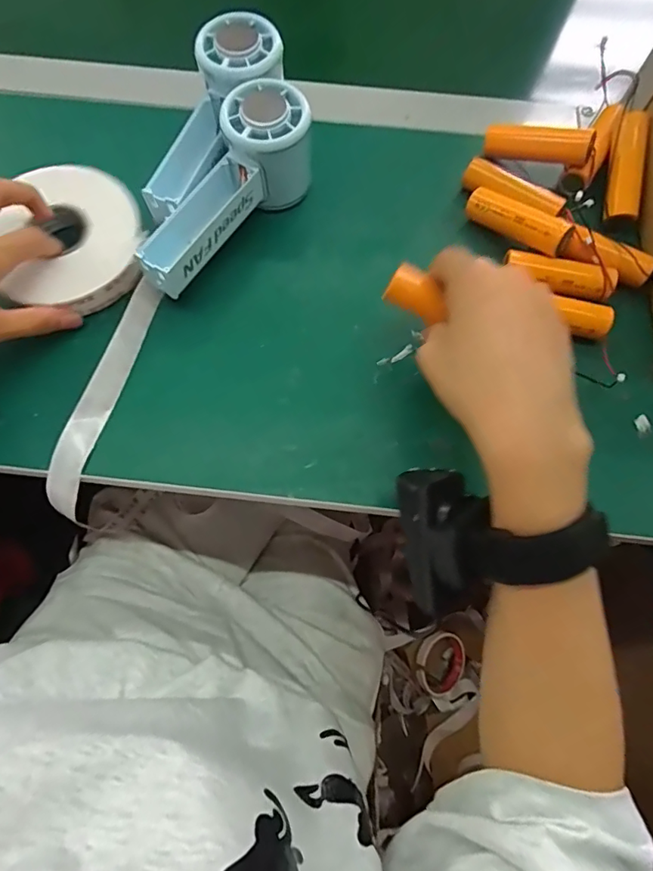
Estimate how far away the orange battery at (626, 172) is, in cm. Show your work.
Edge pixels: (633, 110), (621, 218)
True size ≈ 7.6 cm
Apparent size = sqrt((633 - 621)^2 + (218 - 110)^2) = 109 px
Focal length ≈ 490 px
Depth = focal length * true size / apparent size = 490 * 7.6 / 109 = 34.2 cm
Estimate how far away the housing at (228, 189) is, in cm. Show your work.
Edge pixels: (295, 87), (173, 299)
True size ≈ 16.2 cm
Apparent size = sqrt((295 - 173)^2 + (299 - 87)^2) = 245 px
Depth = focal length * true size / apparent size = 490 * 16.2 / 245 = 32.4 cm
